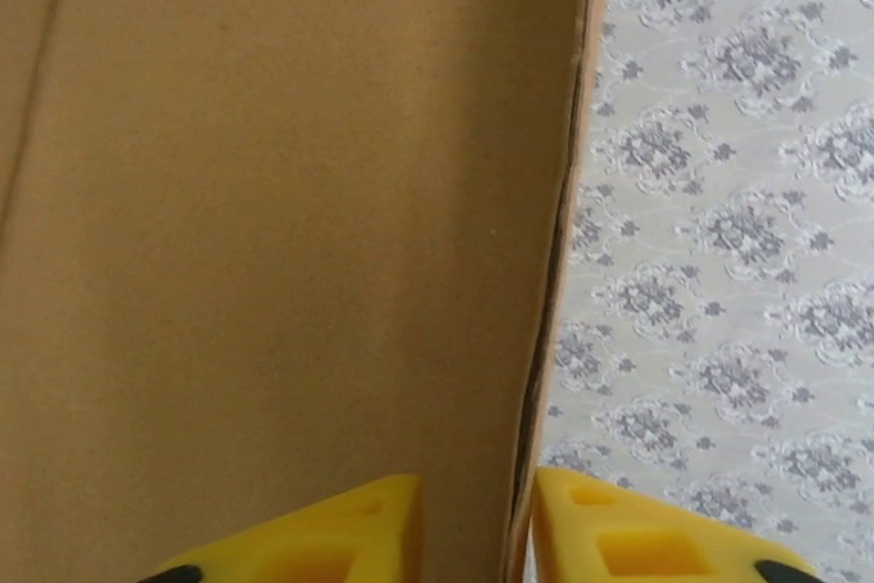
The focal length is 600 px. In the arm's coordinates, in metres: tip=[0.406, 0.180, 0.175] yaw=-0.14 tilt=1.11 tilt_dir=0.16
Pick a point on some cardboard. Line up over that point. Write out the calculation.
Cardboard: at (286, 126)
Going straight down, the gripper lands at: (73, 390)
Offset right in the image ≈ 0.027 m
Offset up in the image ≈ 0.061 m
Image right, in the arm's axes = (cos(yaw), sin(yaw)) = (cos(-0.14), sin(-0.14)) = (0.990, -0.140)
Image up, in the arm's axes = (-sin(yaw), cos(yaw)) = (0.140, 0.990)
Move = offset right * image right + offset up * image up = 0.027 * (0.990, -0.140) + 0.061 * (0.140, 0.990) = (0.035, 0.057) m
Goal = tip + move = (0.406, 0.180) + (0.035, 0.057) = (0.441, 0.237) m
Distance to move = sqrt(0.035^2 + 0.057^2) = 0.067 m
Already lined up (within 0.02 m)? 0.067 >= 0.02, so no
